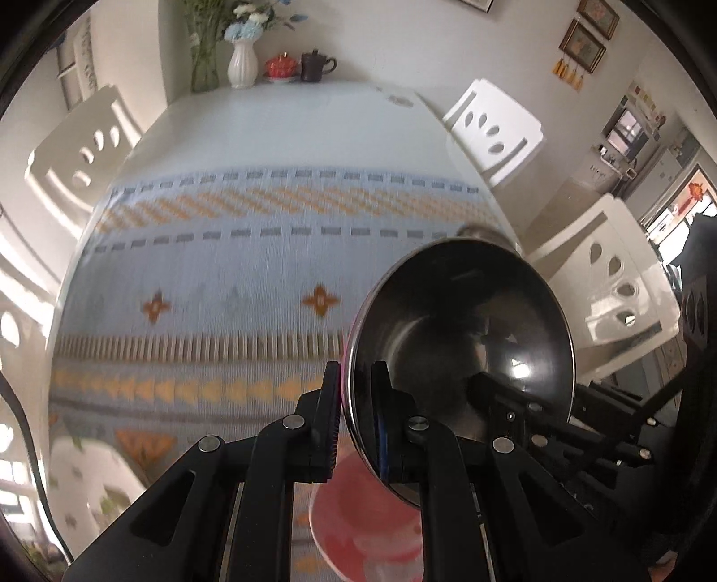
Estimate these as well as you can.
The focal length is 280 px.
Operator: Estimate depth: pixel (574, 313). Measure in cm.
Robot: about 51.6 centimeters
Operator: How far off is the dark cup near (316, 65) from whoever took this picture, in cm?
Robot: about 59.7 centimeters
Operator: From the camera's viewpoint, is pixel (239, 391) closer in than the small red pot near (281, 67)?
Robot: yes
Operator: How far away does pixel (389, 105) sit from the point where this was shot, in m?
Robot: about 0.630 meters
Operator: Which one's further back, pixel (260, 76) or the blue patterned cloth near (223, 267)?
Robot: pixel (260, 76)
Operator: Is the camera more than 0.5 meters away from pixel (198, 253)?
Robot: no
